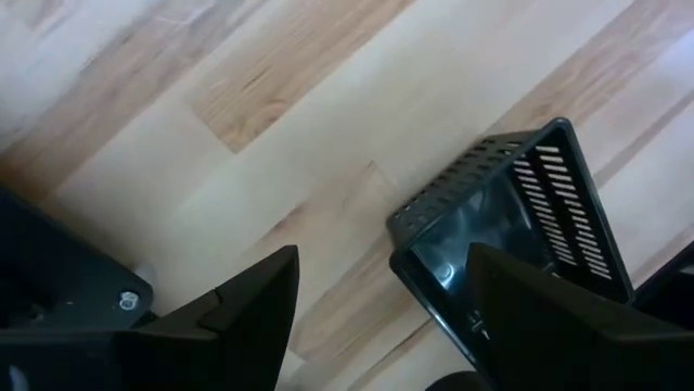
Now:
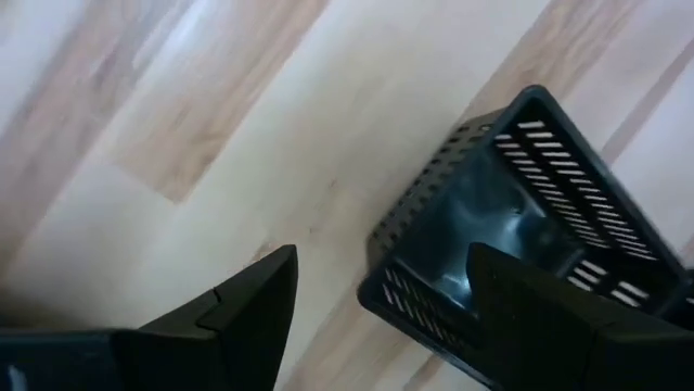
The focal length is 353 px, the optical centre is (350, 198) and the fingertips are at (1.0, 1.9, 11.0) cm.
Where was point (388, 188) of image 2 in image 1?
[414, 178]
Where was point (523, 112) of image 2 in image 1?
[546, 137]
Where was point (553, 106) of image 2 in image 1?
[572, 138]
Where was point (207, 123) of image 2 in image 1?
[278, 88]
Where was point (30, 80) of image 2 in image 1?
[136, 12]
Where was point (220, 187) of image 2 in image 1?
[274, 147]
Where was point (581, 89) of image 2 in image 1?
[582, 129]
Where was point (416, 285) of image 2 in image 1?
[421, 268]
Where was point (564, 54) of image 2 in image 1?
[574, 99]
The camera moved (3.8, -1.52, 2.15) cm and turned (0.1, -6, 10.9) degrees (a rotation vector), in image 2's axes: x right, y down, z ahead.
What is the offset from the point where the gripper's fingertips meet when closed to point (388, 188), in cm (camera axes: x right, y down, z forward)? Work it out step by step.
In image 1: (414, 178)
Lens distortion: small
With the camera's turn undone = (414, 178) rotated by (-0.1, 6, -10.9) degrees = (448, 163)
Disparity in x = 448 - 388 = 60 px
Pixels from centre = 448 - 350 = 98 px
Depth = (focal length · move right - pixels from centre · move ahead) / disparity = (353 · 3.8 - 98 · 2.15) / 60 = (1341.4 - 210.7) / 60 = 1130.7 / 60 = 18.8 cm
Right of the camera = (x - centre x) · depth / focal length = (388 - 350) · 18.8 / 353 = 2.0 cm
Down from the camera = (y - centre y) · depth / focal length = (188 - 198) · 18.8 / 353 = -0.5 cm
Offset = (right, down, depth) - fingertips = (2.0, -0.5, 18.8) - (1.0, 1.9, 11.0) = (1.0, -2.4, 7.8) cm
Would closing now pinch that exact spot? no
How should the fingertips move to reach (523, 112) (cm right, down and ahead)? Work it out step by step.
In image 1: (546, 137)
Lens distortion: small
With the camera's turn undone = (546, 137) rotated by (-0.1, 6, -10.9) degrees = (581, 92)
Disparity in x = 581 - 523 = 58 px
Pixels from centre = 581 - 350 = 231 px
Depth = (focal length · move right - pixels from centre · move ahead) / disparity = (353 · 3.8 - 231 · 2.15) / 58 = (1341.4 - 496.65) / 58 = 844.75 / 58 = 14.6 cm
Right of the camera = (x - centre x) · depth / focal length = (523 - 350) · 14.6 / 353 = 7.2 cm
Down from the camera = (y - centre y) · depth / focal length = (112 - 198) · 14.6 / 353 = -3.6 cm
Offset = (right, down, depth) - fingertips = (7.2, -3.6, 14.6) - (1.0, 1.9, 11.0) = (6.2, -5.5, 3.6) cm
Would closing now pinch that exact spot? no
